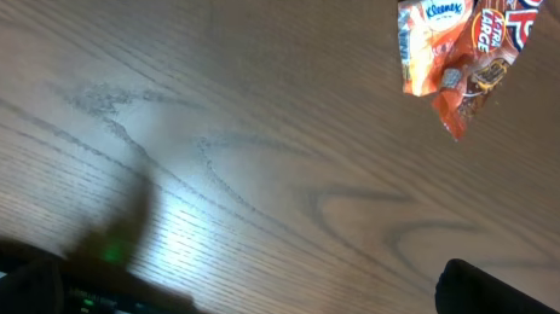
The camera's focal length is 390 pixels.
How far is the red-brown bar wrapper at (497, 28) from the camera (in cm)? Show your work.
Physical span ≈ 4.4 cm
Endpoints: (472, 15), (525, 43)
Span in the image = √((525 - 472)² + (43 - 15)²) = 60 px
Distance = focal length × physical span / span in the image = 390 × 4.4 / 60 = 28.6 cm
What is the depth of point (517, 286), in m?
0.421
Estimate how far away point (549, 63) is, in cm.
34.2
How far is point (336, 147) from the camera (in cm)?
35.4
